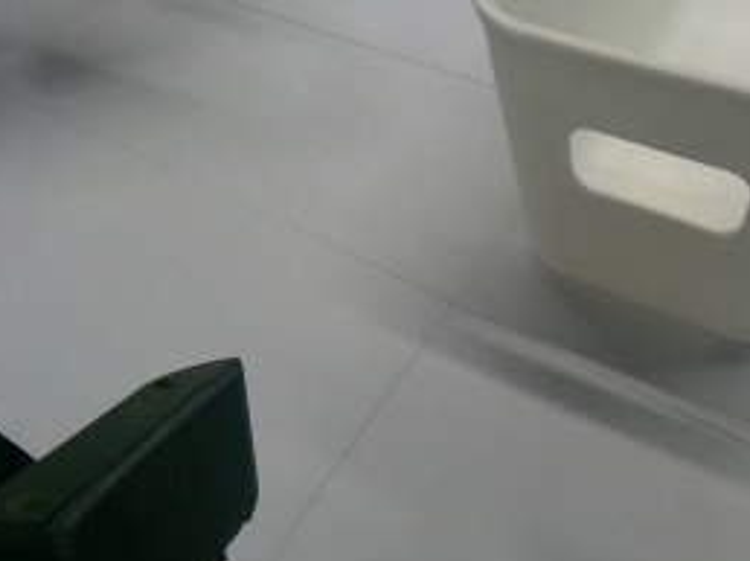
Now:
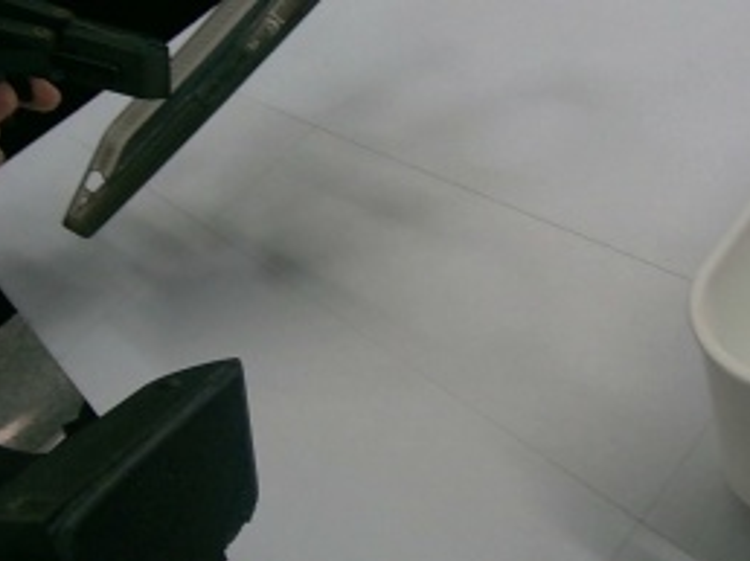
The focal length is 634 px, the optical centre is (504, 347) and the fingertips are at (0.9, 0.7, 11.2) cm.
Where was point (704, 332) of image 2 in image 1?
[484, 2]
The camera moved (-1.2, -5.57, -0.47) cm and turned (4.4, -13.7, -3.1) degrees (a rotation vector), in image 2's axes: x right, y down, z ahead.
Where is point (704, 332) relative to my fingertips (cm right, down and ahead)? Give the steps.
Match in image 1: (484, 2)
Lens distortion: small
Without the rotation = (484, 2) rotated by (-4.4, 13.7, 3.1) degrees = (653, 59)
Shift in y = 59 - 332 = -273 px
Pixels from centre = 59 - 347 = -288 px
Depth = (focal length * move down - pixels from centre * move ahead) / shift = (634 * (-5.57) - (-288) * (-0.47)) / (-273) = (-3531.38 - 135.36) / (-273) = -3666.74 / (-273) = 13.4 cm
Right of the camera = (x - centre x) * depth / focal length = (704 - 504) * 13.4 / 634 = 4.2 cm
Down from the camera = (y - centre y) * depth / focal length = (332 - 347) * 13.4 / 634 = -0.3 cm
From the fingertips = (right, down, depth) - fingertips = (4.2, -0.3, 13.4) - (0.9, 0.7, 11.2) = (3.3, -1.0, 2.2) cm
Between the fingers? no
